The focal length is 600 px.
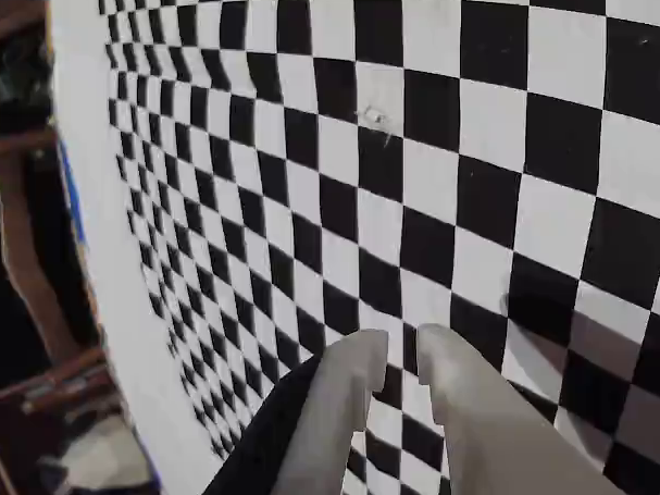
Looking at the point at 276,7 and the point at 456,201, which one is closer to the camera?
the point at 456,201

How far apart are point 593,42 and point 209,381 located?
12.99 inches

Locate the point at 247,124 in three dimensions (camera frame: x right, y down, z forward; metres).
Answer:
(-0.033, -0.048, 0.231)

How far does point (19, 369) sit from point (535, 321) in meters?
0.992

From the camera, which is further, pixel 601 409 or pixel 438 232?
pixel 438 232

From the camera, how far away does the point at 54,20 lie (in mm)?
473

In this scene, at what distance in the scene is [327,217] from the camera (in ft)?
0.675

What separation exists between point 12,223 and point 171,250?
0.568 metres

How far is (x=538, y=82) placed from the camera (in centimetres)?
12.3

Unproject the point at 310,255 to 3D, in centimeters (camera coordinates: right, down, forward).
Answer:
(-0.7, 0.3, 22.3)

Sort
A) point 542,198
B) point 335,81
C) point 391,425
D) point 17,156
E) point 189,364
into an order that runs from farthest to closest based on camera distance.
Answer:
point 17,156 → point 189,364 → point 391,425 → point 335,81 → point 542,198

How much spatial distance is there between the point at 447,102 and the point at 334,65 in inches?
1.81

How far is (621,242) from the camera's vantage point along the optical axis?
11.8 cm

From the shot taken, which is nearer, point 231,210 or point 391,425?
point 391,425

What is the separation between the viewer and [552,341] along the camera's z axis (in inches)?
5.63

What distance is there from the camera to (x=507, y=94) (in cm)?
13.1

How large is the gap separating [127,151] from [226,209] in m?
0.141

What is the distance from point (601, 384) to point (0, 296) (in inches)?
39.43

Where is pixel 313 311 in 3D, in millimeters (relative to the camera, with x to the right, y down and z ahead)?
(-6, 25, 233)

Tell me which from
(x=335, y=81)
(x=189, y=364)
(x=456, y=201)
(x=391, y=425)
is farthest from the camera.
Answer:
(x=189, y=364)

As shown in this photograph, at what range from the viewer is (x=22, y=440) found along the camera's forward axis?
1.202 m

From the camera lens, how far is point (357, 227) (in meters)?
0.194

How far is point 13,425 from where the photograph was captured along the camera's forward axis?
3.920 feet
